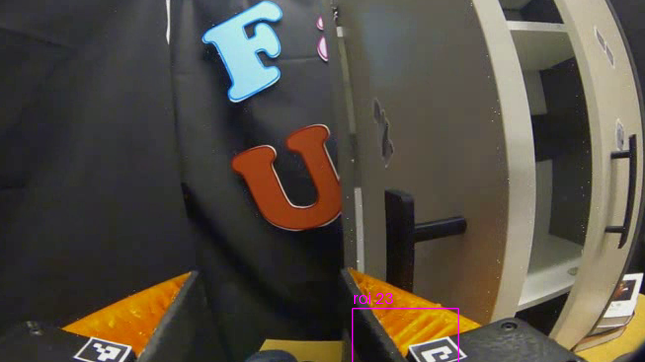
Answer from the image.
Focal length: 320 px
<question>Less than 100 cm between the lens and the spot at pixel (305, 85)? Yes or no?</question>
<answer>yes</answer>
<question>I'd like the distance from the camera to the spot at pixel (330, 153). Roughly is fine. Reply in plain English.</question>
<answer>The z-distance from the camera to the spot at pixel (330, 153) is 87 cm.</answer>
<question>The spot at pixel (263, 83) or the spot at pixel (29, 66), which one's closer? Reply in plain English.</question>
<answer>Between the spot at pixel (29, 66) and the spot at pixel (263, 83), the one closer to the camera is the spot at pixel (29, 66).</answer>
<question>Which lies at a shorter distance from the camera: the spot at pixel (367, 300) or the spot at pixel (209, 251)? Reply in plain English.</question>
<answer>Of the spot at pixel (367, 300) and the spot at pixel (209, 251), the lower depth value goes to the spot at pixel (367, 300).</answer>
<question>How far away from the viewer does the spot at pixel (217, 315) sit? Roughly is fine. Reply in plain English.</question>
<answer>The distance from the camera to the spot at pixel (217, 315) is 95 cm.</answer>
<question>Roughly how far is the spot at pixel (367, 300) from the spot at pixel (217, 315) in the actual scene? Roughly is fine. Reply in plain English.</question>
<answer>In the real scene, the spot at pixel (367, 300) and the spot at pixel (217, 315) are separated by 102 cm, point to point.</answer>
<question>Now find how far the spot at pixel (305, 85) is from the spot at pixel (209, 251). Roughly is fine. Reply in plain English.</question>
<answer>The 3D distance between the spot at pixel (209, 251) and the spot at pixel (305, 85) comes to 63 cm.</answer>
